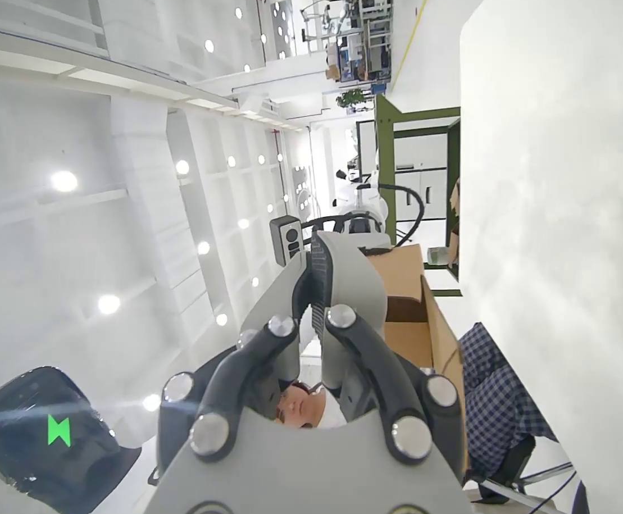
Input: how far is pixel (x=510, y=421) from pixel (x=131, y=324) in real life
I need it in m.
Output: 4.54
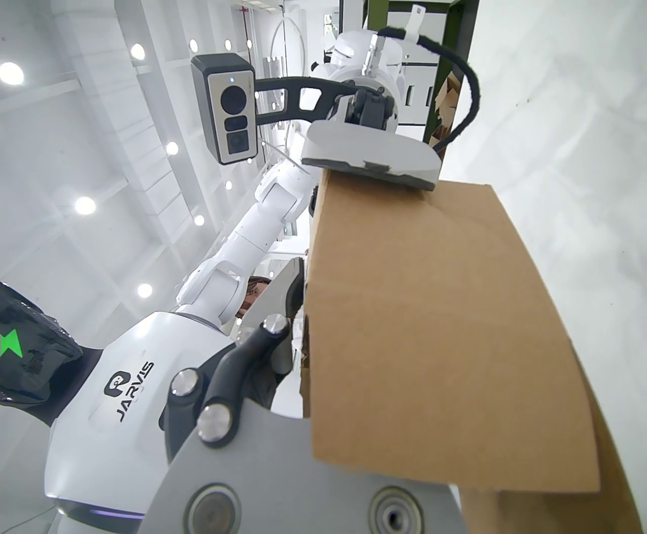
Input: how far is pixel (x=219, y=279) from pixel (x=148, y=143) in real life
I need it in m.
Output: 4.40
